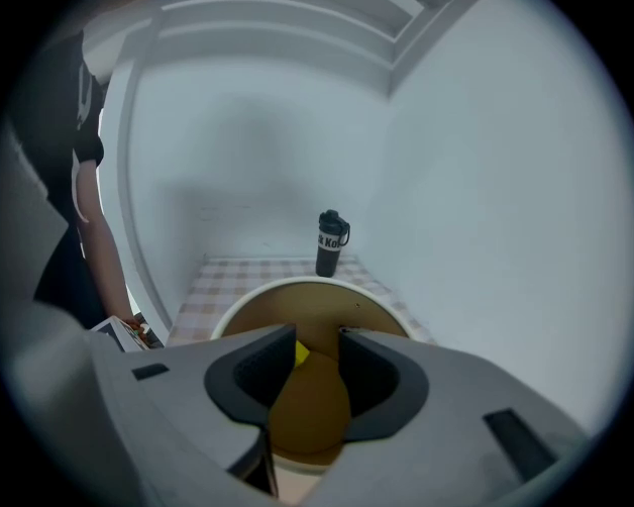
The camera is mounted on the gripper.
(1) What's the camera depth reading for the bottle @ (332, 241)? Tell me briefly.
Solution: Close to 453 mm.
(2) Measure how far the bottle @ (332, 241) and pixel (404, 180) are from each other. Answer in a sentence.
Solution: They're about 315 mm apart.
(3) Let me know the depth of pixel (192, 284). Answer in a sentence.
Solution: It's 374 mm away.
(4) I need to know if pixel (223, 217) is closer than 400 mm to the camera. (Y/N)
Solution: N.
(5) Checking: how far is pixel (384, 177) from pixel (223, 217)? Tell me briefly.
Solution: Close to 610 mm.
